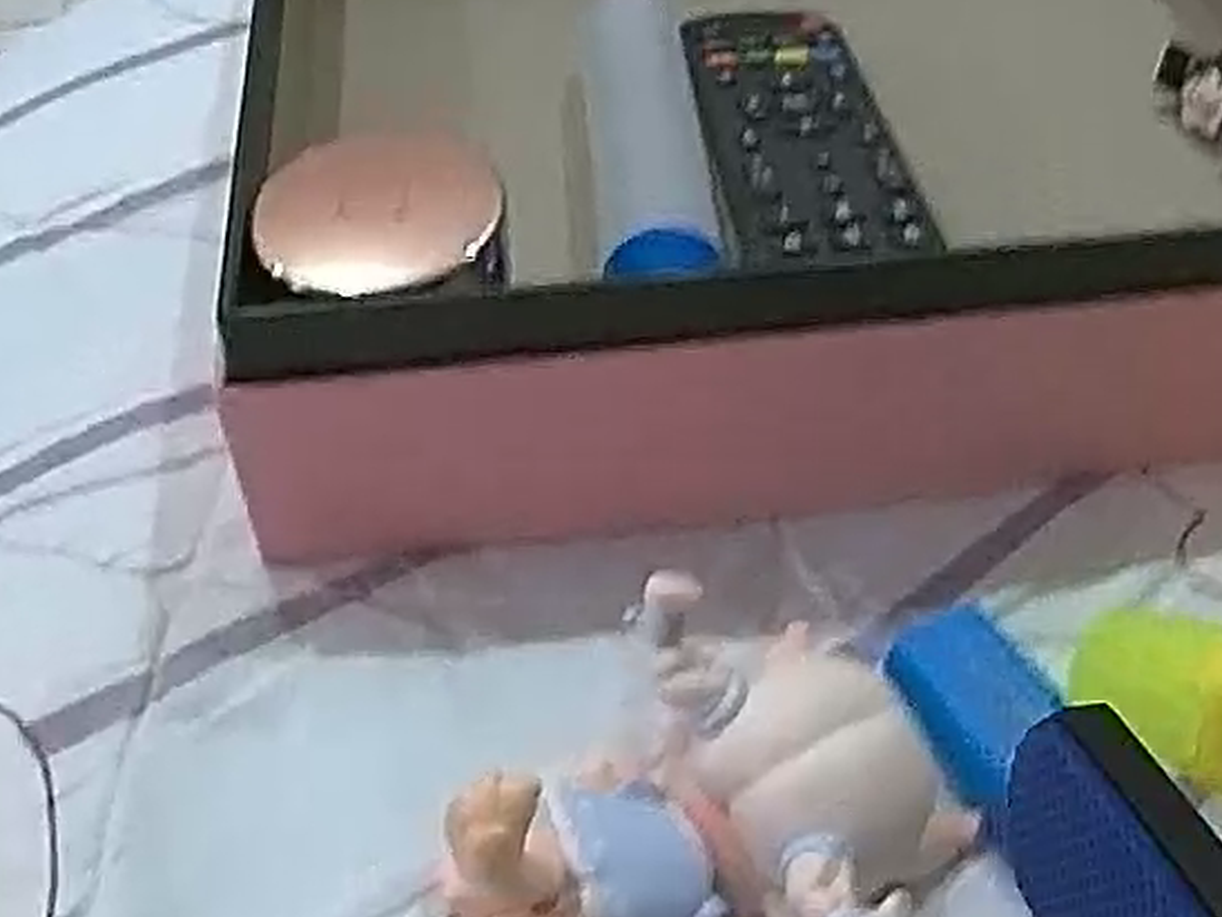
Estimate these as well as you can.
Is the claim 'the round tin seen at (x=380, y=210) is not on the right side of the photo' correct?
yes
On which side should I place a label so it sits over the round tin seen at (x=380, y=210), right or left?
left
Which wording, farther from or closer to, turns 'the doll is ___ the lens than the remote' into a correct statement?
closer to
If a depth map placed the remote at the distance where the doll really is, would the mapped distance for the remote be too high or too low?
too low
